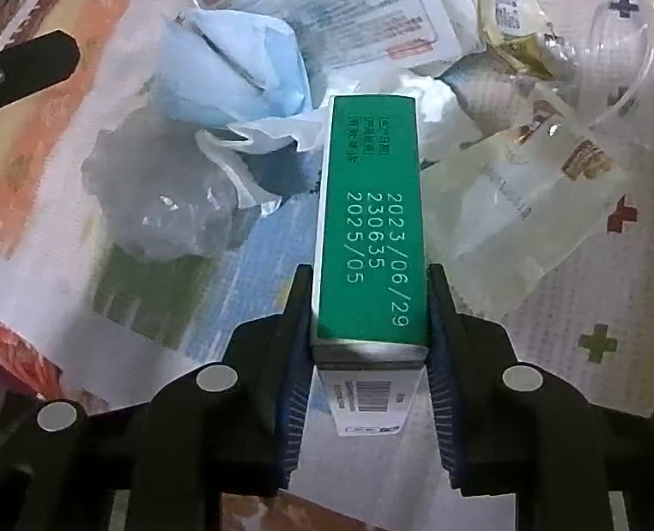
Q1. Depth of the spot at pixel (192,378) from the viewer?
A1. 8.7 cm.

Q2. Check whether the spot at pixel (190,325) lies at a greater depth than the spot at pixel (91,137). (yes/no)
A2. No.

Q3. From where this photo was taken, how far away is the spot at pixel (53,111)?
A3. 43.3 cm.

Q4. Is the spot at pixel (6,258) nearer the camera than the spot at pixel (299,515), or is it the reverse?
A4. The spot at pixel (299,515).

